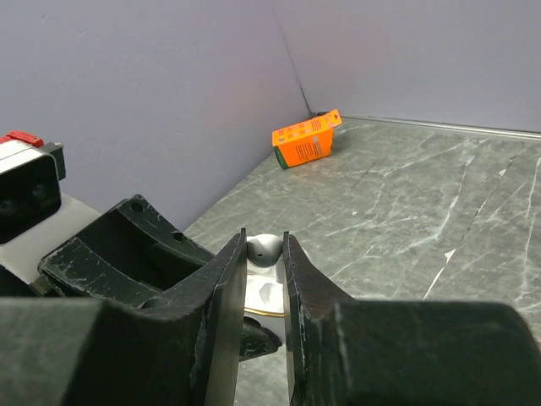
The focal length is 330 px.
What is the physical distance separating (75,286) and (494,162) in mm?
641

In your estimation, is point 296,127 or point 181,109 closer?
point 181,109

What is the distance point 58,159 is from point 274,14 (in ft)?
2.522

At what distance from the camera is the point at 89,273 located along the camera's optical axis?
168mm

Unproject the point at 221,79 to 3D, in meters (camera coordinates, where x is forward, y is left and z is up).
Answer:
(0.765, 0.126, 0.281)

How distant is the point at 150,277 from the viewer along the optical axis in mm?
209

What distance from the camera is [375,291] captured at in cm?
47.4

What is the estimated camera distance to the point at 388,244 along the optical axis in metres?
0.527

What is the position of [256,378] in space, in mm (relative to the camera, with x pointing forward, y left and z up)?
(98, 6, -53)

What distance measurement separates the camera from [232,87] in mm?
788

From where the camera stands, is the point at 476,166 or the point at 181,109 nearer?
the point at 476,166

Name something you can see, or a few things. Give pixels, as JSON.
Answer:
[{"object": "case", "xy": [269, 297]}]

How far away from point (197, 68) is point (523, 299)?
2.294 ft

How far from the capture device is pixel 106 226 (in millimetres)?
199

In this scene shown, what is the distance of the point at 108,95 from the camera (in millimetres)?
613

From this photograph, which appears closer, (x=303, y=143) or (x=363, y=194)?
(x=363, y=194)

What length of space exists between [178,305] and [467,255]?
49.0 centimetres

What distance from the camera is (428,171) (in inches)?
24.27
